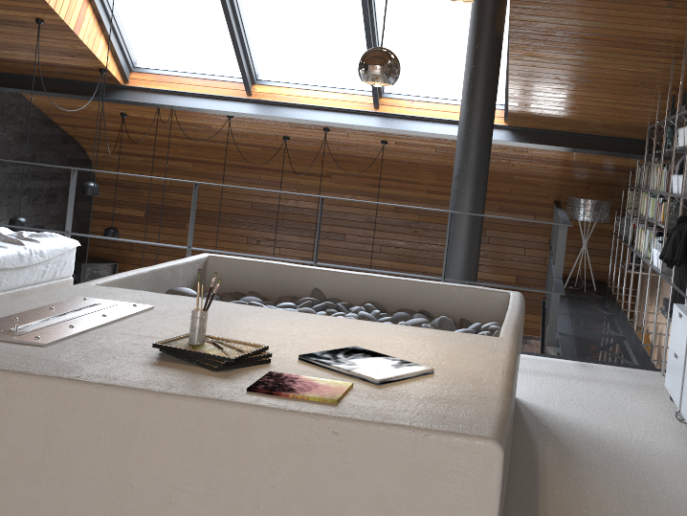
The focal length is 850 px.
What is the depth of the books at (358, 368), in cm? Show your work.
Edges: (298, 356), (433, 371)
True size ≈ 43.0 cm
Apparent size = √((433 - 298)² + (371 - 356)²) = 136 px
Depth = focal length · true size / apparent size = 850 · 43.0 / 136 = 268.8 cm
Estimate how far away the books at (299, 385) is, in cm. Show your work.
Edges: (256, 381), (345, 393)
True size ≈ 25.0 cm
Apparent size = √((345 - 256)² + (393 - 381)²) = 90 px
Depth = focal length · true size / apparent size = 850 · 25.0 / 90 = 236.1 cm
